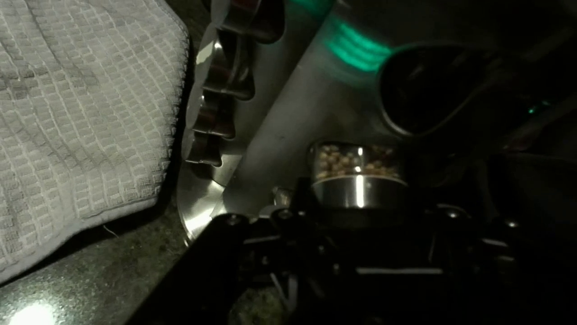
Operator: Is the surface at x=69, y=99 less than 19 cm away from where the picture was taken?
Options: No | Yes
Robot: No
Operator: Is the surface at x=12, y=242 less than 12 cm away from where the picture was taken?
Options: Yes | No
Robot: No
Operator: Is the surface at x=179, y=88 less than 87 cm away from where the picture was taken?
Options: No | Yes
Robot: Yes
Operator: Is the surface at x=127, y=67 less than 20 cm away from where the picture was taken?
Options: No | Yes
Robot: No
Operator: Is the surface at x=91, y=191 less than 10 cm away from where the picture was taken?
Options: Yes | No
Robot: No
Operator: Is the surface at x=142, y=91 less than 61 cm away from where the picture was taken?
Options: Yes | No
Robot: Yes
